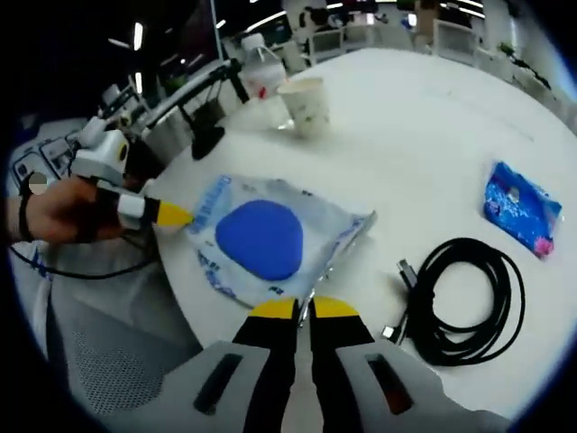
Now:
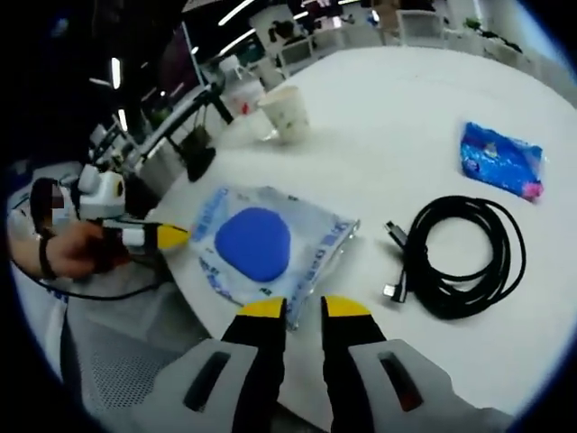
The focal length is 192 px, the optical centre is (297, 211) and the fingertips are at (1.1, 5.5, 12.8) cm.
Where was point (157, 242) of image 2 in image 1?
[157, 216]
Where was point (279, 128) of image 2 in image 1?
[296, 120]
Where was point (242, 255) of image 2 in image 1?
[247, 251]
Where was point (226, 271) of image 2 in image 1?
[228, 266]
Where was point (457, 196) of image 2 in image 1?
[474, 239]
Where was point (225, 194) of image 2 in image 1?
[228, 183]
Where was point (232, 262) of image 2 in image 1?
[235, 258]
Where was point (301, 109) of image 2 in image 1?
[324, 105]
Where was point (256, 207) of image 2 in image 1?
[264, 199]
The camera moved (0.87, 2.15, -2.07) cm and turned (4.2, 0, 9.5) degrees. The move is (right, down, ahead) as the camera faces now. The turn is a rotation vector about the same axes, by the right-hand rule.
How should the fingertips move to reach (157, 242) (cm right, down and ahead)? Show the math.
In image 1: (157, 216)
Lens distortion: too large to triangulate
Depth by eye ≈ 19.9 cm
Right of the camera ≈ -18.4 cm
Down from the camera ≈ 4.0 cm
From the fingertips = (right, down, depth) - fingertips = (-18.4, 4.0, 19.9) - (1.1, 5.5, 12.8) = (-19.5, -1.5, 7.1) cm
Would the fingertips close on that exact spot? no
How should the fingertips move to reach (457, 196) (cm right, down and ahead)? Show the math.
In image 1: (474, 239)
Lens distortion: too large to triangulate
Depth by eye ≈ 13.3 cm
Right of the camera ≈ 15.0 cm
Down from the camera ≈ -1.4 cm
From the fingertips = (right, down, depth) - fingertips = (15.0, -1.4, 13.3) - (1.1, 5.5, 12.8) = (13.9, -6.9, 0.5) cm
Would the fingertips close on that exact spot? no
